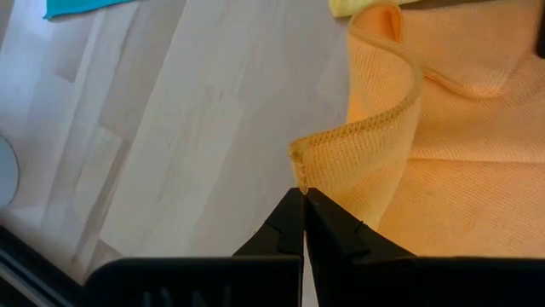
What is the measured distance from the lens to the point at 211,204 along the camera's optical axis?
0.24m

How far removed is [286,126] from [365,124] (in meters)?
0.11

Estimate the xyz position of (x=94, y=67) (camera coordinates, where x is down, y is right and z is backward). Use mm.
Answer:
(-87, -178, -270)

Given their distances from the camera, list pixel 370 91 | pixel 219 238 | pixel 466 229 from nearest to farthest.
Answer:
pixel 370 91
pixel 466 229
pixel 219 238

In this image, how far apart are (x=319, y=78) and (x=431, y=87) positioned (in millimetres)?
79

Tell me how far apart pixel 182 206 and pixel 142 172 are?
52 mm

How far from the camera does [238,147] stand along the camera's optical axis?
23.3 centimetres

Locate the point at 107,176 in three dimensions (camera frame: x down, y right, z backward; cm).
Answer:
(2.0, -16.4, -26.8)

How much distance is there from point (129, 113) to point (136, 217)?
9.9 centimetres

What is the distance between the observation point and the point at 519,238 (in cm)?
17.5

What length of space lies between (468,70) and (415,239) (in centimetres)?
12.0

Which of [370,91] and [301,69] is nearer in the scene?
[370,91]

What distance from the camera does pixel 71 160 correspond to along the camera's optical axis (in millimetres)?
280

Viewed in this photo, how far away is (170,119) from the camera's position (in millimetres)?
249

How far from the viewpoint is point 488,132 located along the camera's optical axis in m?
0.17

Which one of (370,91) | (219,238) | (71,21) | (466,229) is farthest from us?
(71,21)

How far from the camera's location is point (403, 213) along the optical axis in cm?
19.8

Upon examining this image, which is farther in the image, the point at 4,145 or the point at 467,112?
the point at 4,145

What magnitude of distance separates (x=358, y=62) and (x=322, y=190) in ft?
0.31

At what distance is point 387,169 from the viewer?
13.8 centimetres

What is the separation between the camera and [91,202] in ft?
0.90

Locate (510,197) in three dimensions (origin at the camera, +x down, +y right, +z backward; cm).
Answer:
(2.6, 15.1, -17.4)
